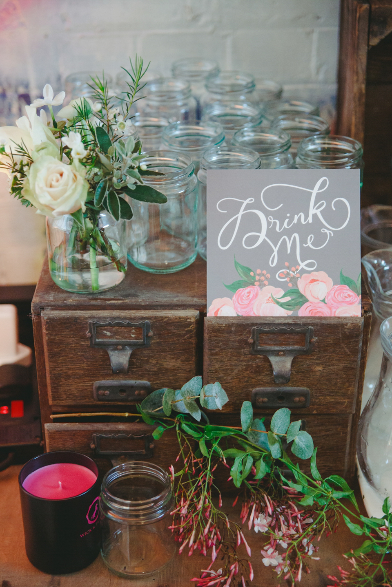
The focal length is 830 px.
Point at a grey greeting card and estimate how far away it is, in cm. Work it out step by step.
Pixel: (283, 242)
Opposite edges: (207, 238), (359, 246)
Size in the image = sqrt((359 - 207)^2 + (246 - 238)^2) = 152 px
True size: about 15.2 cm
Distance from the camera = focal length * true size / size in the image = 830 * 15.2 / 152 = 83.0 cm
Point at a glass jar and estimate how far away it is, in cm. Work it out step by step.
Pixel: (167, 220)
Opposite edges: (157, 272), (175, 152)
Size in the image = sqrt((175 - 157)^2 + (272 - 152)^2) = 121 px
True size: about 13.0 cm
Distance from the camera = focal length * true size / size in the image = 830 * 13.0 / 121 = 89.2 cm
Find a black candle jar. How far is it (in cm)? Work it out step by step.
Pixel: (61, 520)
Opposite edges: (57, 452), (63, 573)
Size in the image = sqrt((63 - 57)^2 + (573 - 452)^2) = 121 px
True size: about 11.6 cm
Distance from the camera = focal length * true size / size in the image = 830 * 11.6 / 121 = 79.6 cm
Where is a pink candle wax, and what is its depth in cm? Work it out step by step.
Pixel: (59, 481)
Opposite edges: (23, 485), (96, 477)
Size in the image = sqrt((96 - 23)^2 + (485 - 477)^2) = 73 px
True size: about 7.2 cm
Distance from the camera = focal length * true size / size in the image = 830 * 7.2 / 73 = 81.9 cm
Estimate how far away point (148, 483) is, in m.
0.875
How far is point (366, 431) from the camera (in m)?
0.830
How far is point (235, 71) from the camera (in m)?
1.052
